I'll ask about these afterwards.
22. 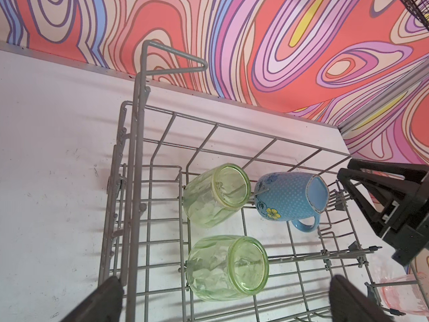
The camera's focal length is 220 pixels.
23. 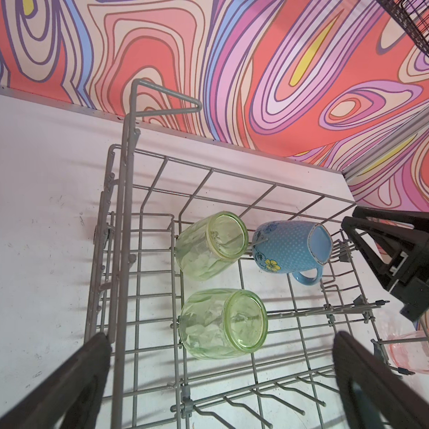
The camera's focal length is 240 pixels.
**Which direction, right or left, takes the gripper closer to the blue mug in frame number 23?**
right

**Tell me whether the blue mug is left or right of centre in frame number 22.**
right

